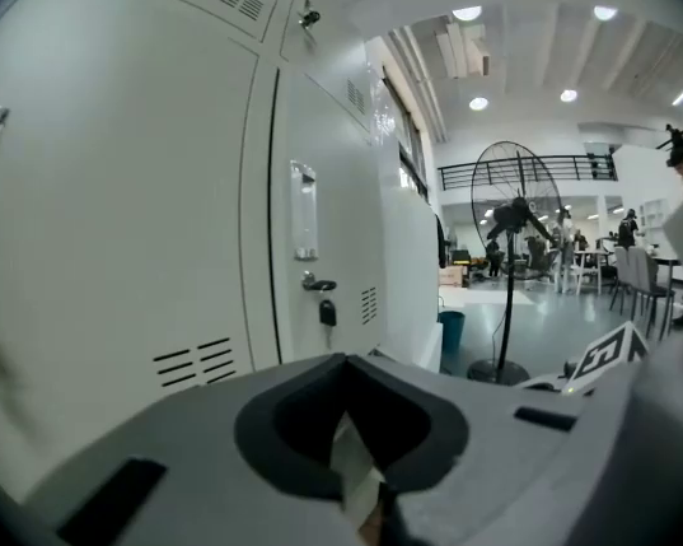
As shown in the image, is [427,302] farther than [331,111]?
Yes

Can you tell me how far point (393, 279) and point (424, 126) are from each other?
5.430m

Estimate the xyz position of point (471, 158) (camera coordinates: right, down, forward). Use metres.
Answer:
(3.424, -2.994, 3.960)

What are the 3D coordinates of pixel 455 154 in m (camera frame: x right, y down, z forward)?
(3.098, -3.183, 4.166)

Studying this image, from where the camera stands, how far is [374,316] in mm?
385

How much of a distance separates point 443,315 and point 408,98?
4.384 metres

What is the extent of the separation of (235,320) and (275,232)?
0.304ft

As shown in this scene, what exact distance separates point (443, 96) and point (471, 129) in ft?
3.758

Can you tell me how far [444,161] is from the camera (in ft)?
14.379

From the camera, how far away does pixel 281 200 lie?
0.183m

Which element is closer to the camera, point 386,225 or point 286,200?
point 286,200

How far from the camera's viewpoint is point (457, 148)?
160.51 inches

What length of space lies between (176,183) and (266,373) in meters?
0.150

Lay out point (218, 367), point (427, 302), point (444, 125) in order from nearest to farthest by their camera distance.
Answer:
point (218, 367) < point (427, 302) < point (444, 125)

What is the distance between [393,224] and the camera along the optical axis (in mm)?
436

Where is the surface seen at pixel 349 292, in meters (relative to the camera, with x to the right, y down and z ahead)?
(0.012, 0.030, 0.297)

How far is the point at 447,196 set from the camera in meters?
4.647

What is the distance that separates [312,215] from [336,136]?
163 mm

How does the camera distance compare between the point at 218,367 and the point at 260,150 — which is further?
the point at 260,150

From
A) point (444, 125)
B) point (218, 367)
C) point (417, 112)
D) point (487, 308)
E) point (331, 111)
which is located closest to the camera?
point (218, 367)

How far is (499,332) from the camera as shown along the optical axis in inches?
62.12

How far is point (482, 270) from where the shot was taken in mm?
4094

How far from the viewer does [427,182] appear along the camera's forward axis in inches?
174.29
